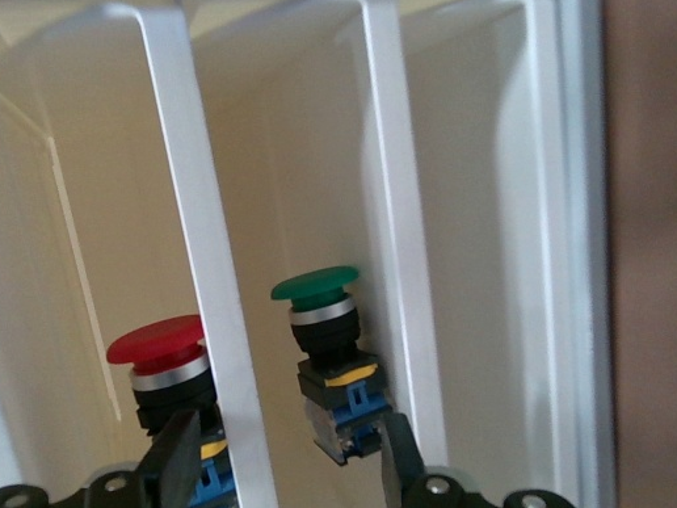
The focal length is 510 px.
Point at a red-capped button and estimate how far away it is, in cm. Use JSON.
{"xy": [163, 345], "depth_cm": 17.3}
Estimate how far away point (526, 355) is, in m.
0.228
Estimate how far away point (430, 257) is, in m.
0.281
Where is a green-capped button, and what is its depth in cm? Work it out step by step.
Position in the image: (318, 289)
Edge pixels: (275, 299), (353, 280)
Span in pixels = √((353 − 275)² + (299 − 280)²) = 80 px
Real span ≈ 3.3 cm
Depth = focal length × real span / span in pixels = 510 × 3.3 / 80 = 21.0 cm
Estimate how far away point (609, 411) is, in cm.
21.7
